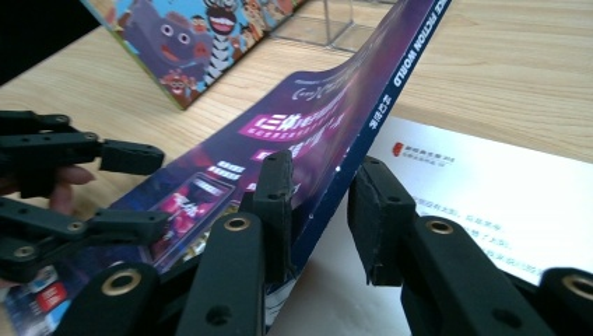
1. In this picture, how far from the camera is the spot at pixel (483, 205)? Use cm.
around 13.3 cm
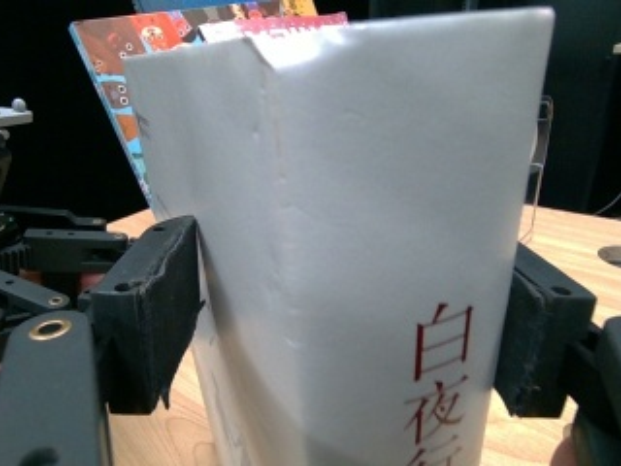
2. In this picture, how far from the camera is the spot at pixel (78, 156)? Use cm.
around 91.0 cm
